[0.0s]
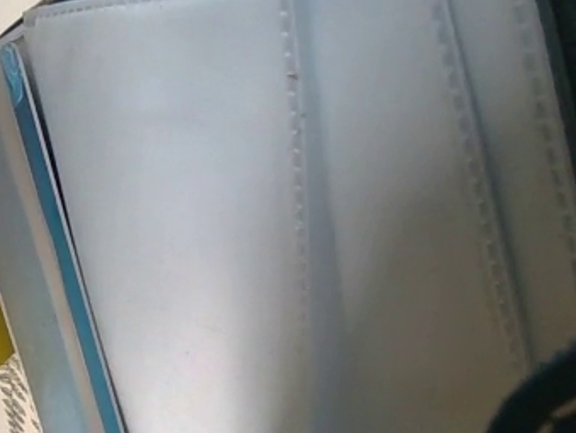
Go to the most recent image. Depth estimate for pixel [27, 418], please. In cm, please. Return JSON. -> {"answer_cm": 18.5}
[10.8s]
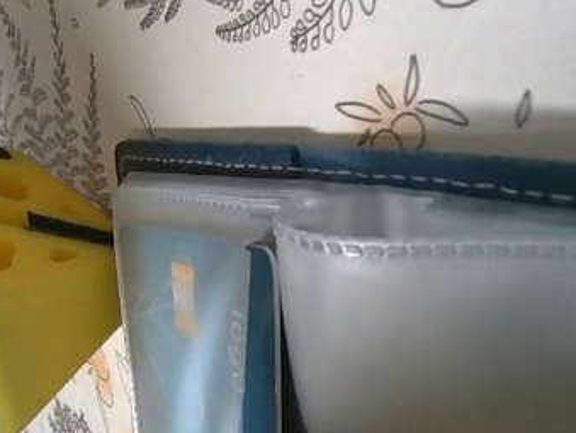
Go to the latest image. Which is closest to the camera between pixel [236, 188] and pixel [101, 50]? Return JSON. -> {"answer": "pixel [236, 188]"}
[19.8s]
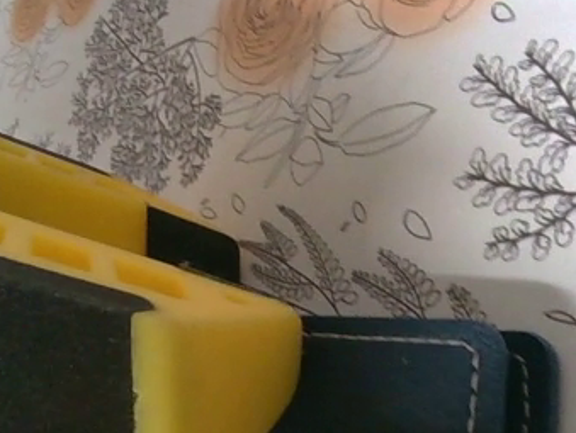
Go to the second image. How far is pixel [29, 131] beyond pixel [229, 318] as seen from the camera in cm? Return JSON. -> {"answer_cm": 9.0}
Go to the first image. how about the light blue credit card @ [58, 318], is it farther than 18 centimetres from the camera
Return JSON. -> {"answer": false}
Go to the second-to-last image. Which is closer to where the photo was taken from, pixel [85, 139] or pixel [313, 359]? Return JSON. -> {"answer": "pixel [313, 359]"}
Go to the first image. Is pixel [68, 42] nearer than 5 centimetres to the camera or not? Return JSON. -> {"answer": false}
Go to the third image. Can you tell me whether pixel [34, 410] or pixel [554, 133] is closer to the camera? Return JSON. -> {"answer": "pixel [34, 410]"}
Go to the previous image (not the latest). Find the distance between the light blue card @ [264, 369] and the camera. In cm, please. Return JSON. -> {"answer_cm": 8.4}
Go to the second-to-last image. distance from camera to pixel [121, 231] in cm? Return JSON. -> {"answer_cm": 12.0}
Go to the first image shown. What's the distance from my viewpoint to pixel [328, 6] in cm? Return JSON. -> {"answer_cm": 7.2}
